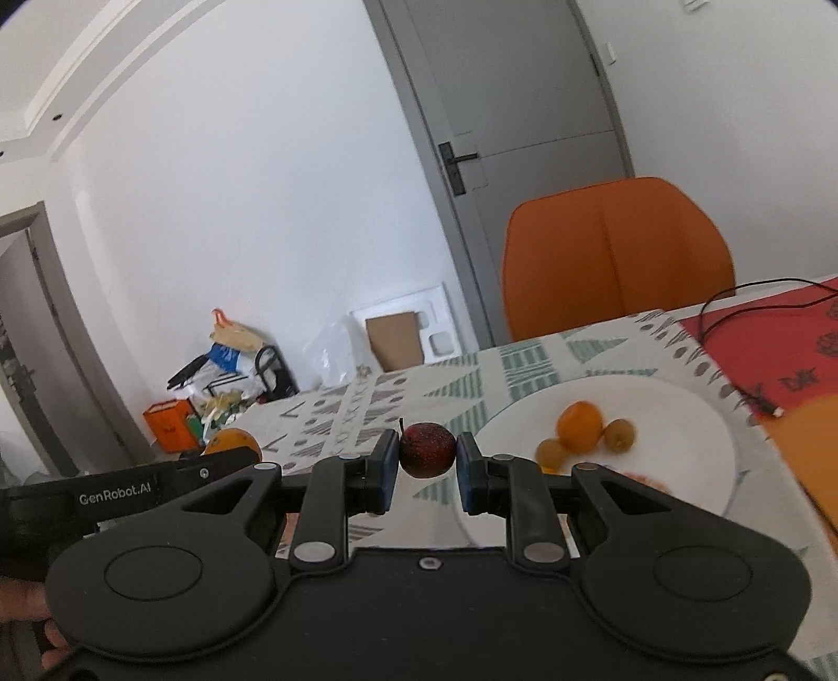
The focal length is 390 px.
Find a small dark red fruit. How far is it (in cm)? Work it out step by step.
Location: (427, 450)
Endpoints: (427, 422), (427, 478)
Size in pixels = 478 - 422 = 56 px
Physical size ≈ 1.9 cm
Distance from the camera = focal length × physical size / size in pixels = 390 × 1.9 / 56 = 13.2 cm
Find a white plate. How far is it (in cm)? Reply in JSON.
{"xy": [676, 413], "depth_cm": 26.2}
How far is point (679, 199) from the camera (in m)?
0.614
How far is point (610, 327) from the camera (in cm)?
47.4
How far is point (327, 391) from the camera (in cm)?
58.1
